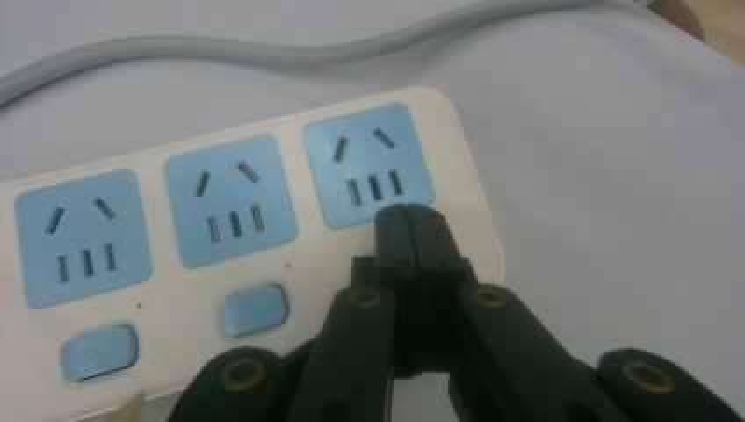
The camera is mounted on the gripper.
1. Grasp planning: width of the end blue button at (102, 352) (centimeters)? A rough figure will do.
1 centimeter.
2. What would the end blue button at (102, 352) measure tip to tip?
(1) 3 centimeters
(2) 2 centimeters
(2) 2 centimeters
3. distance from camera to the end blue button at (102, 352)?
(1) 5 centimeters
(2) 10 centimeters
(2) 10 centimeters
